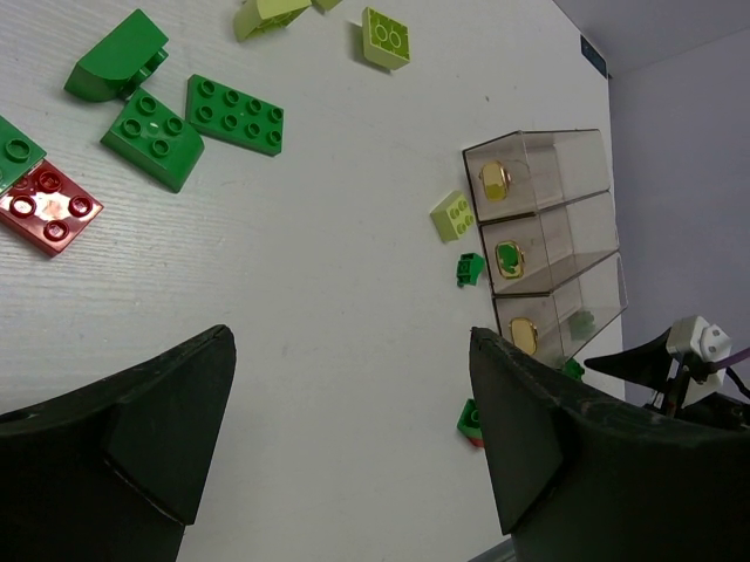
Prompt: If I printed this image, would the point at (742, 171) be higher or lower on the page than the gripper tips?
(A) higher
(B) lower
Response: (A) higher

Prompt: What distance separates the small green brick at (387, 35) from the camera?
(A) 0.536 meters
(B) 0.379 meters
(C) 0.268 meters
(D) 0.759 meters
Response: (B) 0.379 meters

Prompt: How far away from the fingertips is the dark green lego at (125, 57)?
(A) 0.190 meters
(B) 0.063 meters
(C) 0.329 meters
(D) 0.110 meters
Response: (A) 0.190 meters

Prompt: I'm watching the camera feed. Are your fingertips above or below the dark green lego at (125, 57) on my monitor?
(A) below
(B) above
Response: (A) below

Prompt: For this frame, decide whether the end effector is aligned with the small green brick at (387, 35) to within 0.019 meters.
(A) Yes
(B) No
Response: (B) No

